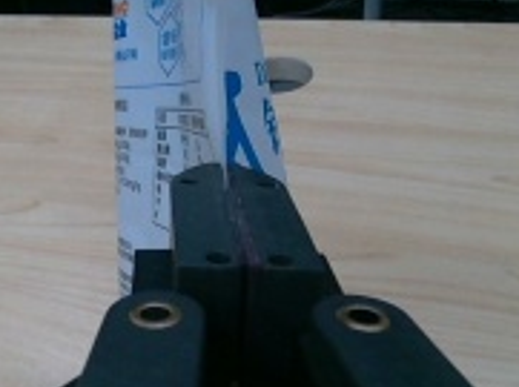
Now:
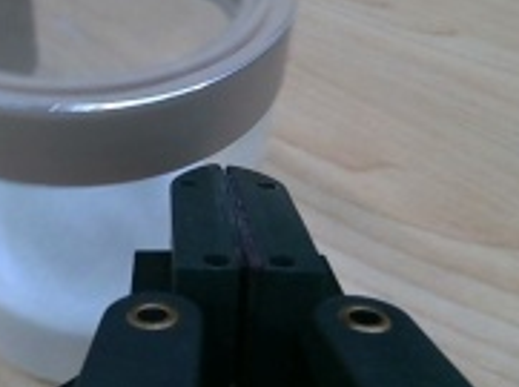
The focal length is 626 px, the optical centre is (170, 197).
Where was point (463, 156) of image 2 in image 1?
[15, 321]
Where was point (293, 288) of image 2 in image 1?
on the gripper
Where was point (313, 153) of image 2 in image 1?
out of view
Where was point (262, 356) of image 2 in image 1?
on the gripper
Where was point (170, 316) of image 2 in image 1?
on the gripper
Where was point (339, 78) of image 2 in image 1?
out of view
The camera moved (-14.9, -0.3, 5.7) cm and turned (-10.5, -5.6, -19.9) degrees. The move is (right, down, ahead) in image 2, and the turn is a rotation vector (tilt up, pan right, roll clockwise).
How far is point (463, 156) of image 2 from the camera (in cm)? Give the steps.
Match in image 1: (15, 321)
Lens distortion: small
Without the rotation = (15, 321) rotated by (10.5, 5.6, 19.9) degrees = (67, 158)
Parallax in x = 67 − 463 = -396 px
Pixels from centre = 67 − 170 = -103 px
Depth = (focal length × move right − pixels from centre × move ahead) ÷ parallax = (626 × (-14.9) − (-103) × 5.7) ÷ (-396) = (-9327.4 − (-587.1)) ÷ (-396) = -8740.3 ÷ (-396) = 22.1 cm
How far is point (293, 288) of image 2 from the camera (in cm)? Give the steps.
Match in image 1: it moves with the camera, so can't triangulate
Estimated depth ≈ 7.9 cm
